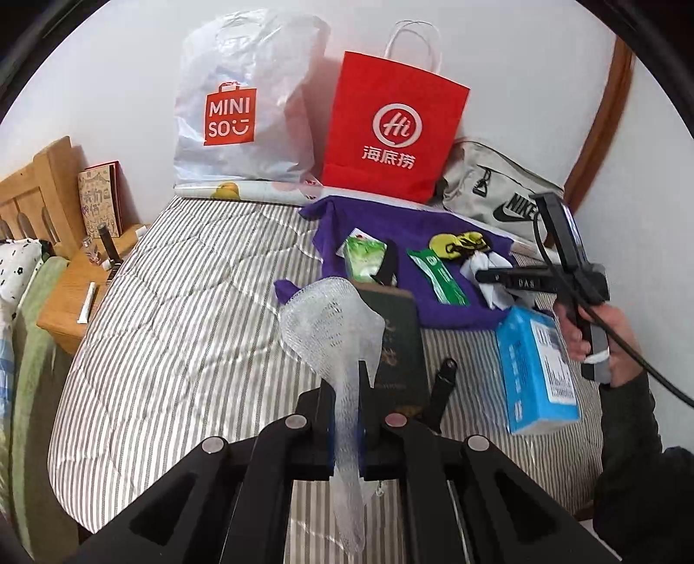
A string stretched from point (504, 274) to point (419, 232) would measure 19.9 centimetres.
The camera sees point (419, 232) at a depth of 42.8 centimetres.
The camera is separated from point (504, 274) by 25.6 centimetres.
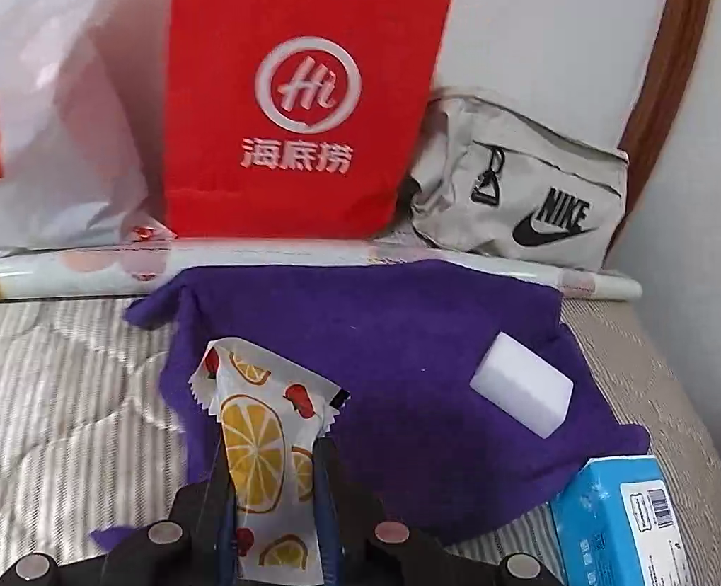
A string stretched from point (289, 9) to point (478, 134) would measure 23.3 centimetres.
The camera sees point (595, 277) at a depth of 51.4 centimetres.
The camera is separated from point (289, 9) by 27.7 centimetres.
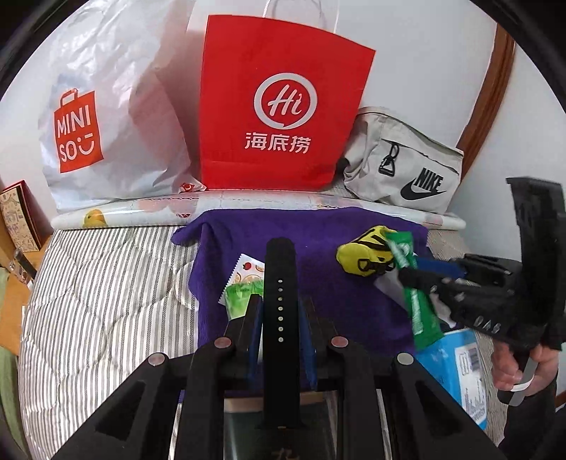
A string stretched from point (363, 412) to point (427, 232) would measure 33.0 centimetres.
The camera sees point (103, 235) at a depth of 23.7 centimetres.
The camera is separated from point (212, 142) by 27.4 centimetres.
